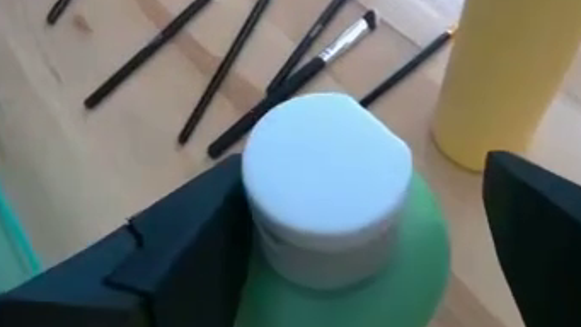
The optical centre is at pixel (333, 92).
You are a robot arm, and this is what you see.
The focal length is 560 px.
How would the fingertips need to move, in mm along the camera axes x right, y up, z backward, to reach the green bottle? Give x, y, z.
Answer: (-7, -11, 22)
